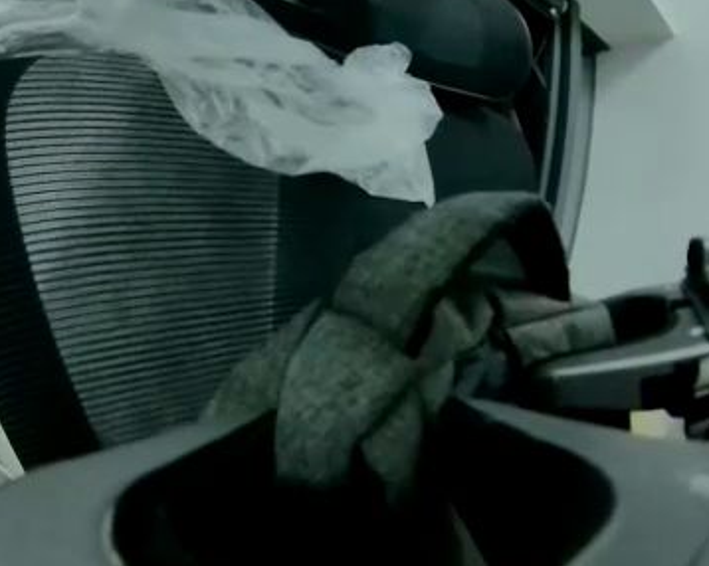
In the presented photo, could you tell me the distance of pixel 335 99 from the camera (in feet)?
0.589

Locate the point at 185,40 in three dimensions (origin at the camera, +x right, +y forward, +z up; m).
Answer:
(-0.092, 0.119, 0.130)

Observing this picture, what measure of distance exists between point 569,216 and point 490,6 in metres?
1.292

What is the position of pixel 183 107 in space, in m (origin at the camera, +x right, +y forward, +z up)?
(-0.092, 0.131, 0.093)

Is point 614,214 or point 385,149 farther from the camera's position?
point 614,214

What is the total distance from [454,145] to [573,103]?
974 millimetres

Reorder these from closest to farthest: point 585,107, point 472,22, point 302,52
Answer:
point 302,52, point 472,22, point 585,107

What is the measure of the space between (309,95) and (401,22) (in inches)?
5.18

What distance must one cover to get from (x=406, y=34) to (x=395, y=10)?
2.4cm

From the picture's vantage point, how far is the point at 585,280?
1.219m

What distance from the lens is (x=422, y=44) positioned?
221mm

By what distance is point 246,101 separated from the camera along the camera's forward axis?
0.148 m

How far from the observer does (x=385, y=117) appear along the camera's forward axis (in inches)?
7.52

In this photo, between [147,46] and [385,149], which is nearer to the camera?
[147,46]

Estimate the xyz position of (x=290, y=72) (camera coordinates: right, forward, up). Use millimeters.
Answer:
(-41, 163, 135)

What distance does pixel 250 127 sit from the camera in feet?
0.496

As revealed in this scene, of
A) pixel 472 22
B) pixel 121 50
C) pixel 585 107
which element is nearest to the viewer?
pixel 121 50

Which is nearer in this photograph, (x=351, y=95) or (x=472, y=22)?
(x=351, y=95)

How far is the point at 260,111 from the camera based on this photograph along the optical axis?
0.502 ft

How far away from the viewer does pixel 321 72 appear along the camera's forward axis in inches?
7.03

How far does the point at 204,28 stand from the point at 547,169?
1.118 m

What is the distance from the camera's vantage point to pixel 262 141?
0.155m

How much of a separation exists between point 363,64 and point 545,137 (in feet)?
3.343
